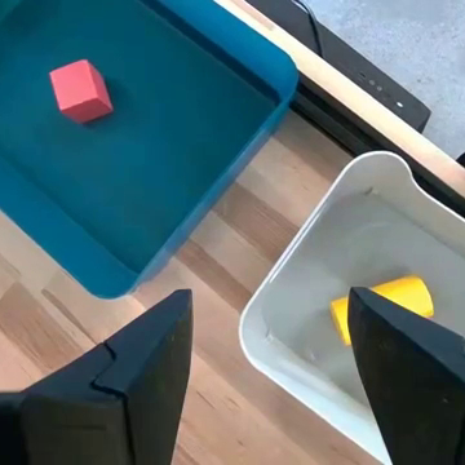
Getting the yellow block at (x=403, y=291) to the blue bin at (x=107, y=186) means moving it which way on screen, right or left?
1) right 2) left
2)
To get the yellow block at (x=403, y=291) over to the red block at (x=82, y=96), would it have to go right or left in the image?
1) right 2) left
2)
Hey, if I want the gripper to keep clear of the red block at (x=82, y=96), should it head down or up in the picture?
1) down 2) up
1)
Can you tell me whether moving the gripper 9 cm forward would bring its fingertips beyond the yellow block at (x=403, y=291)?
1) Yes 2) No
2)
